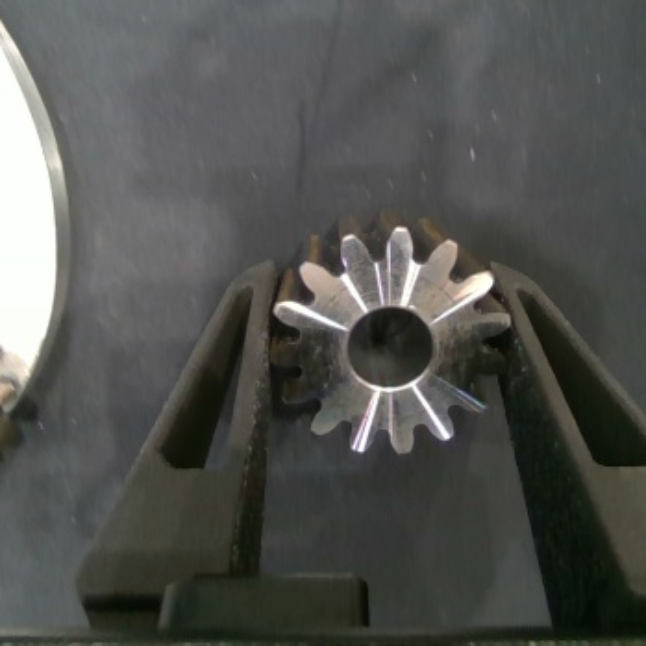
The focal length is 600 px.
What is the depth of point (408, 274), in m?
0.102
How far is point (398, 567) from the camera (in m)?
0.150
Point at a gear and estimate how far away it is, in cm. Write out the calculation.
Pixel: (398, 361)
Endpoints: (298, 368), (477, 310)
Size in the image = sqrt((477 - 298)^2 + (368 - 310)^2) = 188 px
Physical size: about 3.3 cm
Depth = focal length * physical size / size in the image = 600 * 3.3 / 188 = 10.5 cm
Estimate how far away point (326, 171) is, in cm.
11.7
